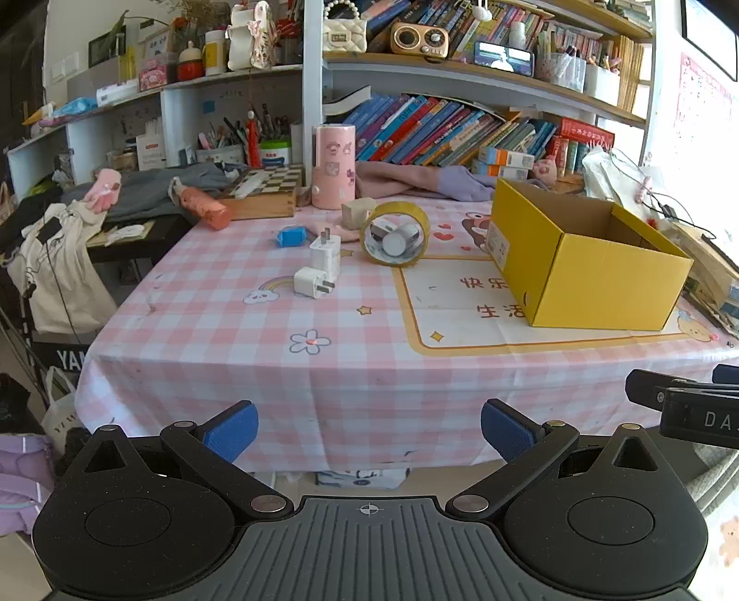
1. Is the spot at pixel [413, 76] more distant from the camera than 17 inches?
Yes.
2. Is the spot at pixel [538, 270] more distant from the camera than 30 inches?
No.
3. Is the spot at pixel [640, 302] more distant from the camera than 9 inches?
Yes.
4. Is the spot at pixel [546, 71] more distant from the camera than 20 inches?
Yes.
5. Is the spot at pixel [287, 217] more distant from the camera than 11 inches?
Yes.
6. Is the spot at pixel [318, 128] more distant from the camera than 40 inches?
No.
